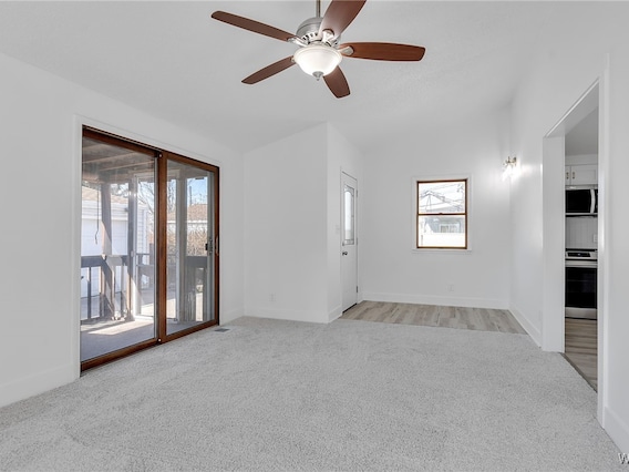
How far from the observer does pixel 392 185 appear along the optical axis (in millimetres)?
6259

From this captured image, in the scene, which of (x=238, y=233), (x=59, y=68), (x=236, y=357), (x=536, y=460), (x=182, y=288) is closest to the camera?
(x=536, y=460)

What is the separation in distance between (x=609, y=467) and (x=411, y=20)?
331 cm

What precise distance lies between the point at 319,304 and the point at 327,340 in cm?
90

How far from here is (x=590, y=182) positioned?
505cm

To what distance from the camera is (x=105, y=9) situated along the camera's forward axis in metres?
2.30

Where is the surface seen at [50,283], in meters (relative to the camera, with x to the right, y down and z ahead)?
(-2.04, 0.36, 2.83)

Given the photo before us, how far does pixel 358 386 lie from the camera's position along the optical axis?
9.02ft

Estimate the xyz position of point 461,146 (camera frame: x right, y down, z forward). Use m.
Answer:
(2.46, -1.49, 5.79)

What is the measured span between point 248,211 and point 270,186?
0.51 m

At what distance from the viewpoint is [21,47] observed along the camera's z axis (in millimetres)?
2509

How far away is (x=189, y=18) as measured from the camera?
2508mm

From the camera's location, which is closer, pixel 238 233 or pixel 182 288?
pixel 182 288

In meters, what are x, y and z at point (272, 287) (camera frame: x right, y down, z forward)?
(-0.59, 0.74, 5.12)

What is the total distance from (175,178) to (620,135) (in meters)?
4.05

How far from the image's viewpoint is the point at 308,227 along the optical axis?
16.0 feet

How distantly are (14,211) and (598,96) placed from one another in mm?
4171

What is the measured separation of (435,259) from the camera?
596cm

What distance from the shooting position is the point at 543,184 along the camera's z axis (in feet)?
11.5

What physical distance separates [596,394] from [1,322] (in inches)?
168

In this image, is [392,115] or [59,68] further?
[392,115]

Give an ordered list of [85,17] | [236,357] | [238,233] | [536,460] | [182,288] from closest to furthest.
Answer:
[536,460]
[85,17]
[236,357]
[182,288]
[238,233]
